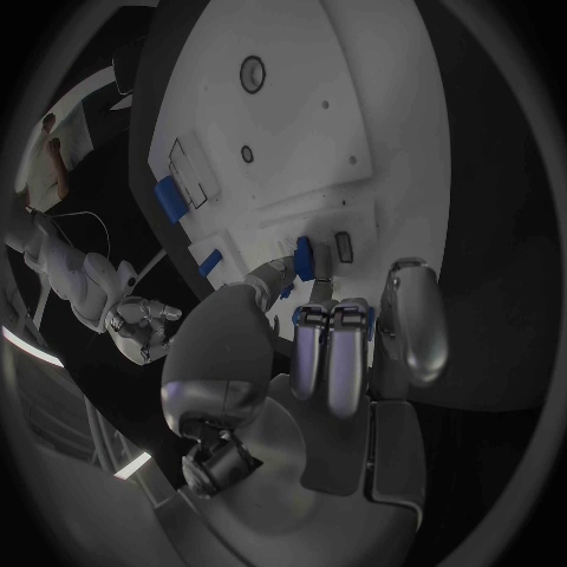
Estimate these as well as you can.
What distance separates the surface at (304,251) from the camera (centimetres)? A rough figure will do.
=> About 13 centimetres.
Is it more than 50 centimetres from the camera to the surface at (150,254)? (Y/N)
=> Y.
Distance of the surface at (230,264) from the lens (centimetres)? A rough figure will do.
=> About 22 centimetres.
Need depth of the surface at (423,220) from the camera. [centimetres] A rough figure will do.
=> About 8 centimetres.
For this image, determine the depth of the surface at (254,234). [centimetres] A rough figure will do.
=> About 18 centimetres.
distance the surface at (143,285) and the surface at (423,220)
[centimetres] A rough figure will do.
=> About 145 centimetres.
